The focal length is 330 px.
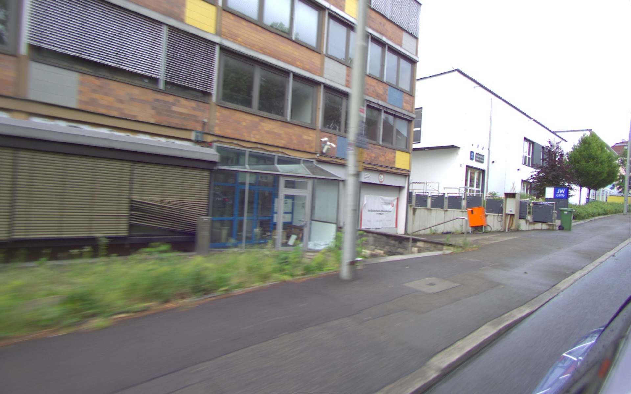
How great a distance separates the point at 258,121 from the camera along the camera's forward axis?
12595 mm

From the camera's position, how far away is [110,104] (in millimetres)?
9423

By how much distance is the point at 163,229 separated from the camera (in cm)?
1003

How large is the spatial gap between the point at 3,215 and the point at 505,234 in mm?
15633

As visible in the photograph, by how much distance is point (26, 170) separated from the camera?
7865 millimetres

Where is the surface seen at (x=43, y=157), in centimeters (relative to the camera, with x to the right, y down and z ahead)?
(-661, -86, 807)

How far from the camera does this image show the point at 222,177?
452 inches

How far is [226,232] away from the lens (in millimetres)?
12464

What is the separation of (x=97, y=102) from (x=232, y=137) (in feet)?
13.8

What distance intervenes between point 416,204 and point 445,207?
1802 mm

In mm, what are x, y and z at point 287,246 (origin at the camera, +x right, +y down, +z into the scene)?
(-964, 2045, 13146)

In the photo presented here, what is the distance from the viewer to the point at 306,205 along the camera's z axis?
12.5 meters

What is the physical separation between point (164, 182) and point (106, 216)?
1774mm

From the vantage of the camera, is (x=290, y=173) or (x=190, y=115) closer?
(x=190, y=115)

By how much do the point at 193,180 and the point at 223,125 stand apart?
2370 mm

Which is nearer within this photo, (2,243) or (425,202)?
(2,243)

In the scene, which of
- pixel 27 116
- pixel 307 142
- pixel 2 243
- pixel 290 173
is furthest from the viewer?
pixel 307 142

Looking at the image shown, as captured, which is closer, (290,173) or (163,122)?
(163,122)

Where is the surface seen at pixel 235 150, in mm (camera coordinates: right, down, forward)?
(-2903, -1587, 12514)

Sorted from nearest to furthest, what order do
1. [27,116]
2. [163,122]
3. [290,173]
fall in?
1. [27,116]
2. [163,122]
3. [290,173]

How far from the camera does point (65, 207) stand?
27.6 feet

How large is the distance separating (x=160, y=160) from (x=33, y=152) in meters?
2.90

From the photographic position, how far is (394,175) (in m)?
18.5
